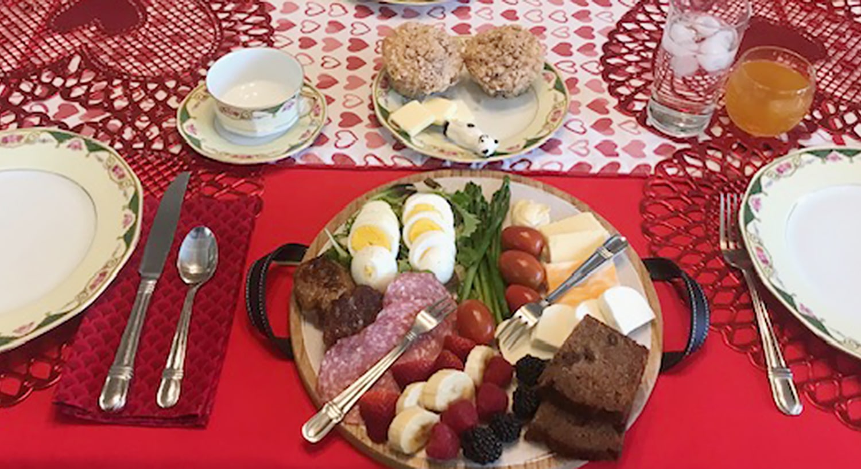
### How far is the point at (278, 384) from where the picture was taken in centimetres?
89.5 cm.

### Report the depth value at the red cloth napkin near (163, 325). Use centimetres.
92.0 cm.

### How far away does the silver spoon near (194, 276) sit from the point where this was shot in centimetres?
94.9 cm.

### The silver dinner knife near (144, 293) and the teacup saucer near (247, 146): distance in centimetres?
18.4 cm.

